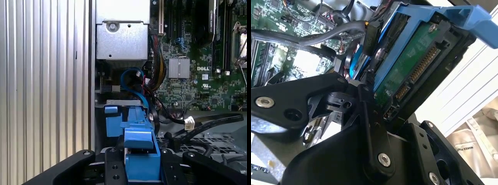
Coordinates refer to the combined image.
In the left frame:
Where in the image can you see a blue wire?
(122, 80)

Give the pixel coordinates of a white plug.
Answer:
[188,123]

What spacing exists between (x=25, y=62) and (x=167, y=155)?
0.372m

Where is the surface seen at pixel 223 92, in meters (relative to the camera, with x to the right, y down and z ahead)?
(0.218, -0.003, 0.330)

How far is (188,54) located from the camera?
1.069ft

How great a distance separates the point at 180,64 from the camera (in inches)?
12.67

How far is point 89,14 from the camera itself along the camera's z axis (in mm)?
184

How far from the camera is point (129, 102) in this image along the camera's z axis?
200 mm

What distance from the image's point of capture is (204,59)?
326mm

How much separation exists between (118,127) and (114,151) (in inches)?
3.47

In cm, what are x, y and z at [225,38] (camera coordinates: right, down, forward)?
(20.6, -11.3, 30.6)

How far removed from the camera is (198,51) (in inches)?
12.81

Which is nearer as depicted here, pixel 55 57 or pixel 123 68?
pixel 123 68

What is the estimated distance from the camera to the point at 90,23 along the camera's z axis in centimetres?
18.1

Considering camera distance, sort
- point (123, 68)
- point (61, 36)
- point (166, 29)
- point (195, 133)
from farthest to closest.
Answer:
point (61, 36), point (166, 29), point (123, 68), point (195, 133)

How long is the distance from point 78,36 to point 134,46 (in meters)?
0.213

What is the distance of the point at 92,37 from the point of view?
18.1cm

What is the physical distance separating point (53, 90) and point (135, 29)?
25.1 cm

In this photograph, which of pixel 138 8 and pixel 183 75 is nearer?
pixel 138 8
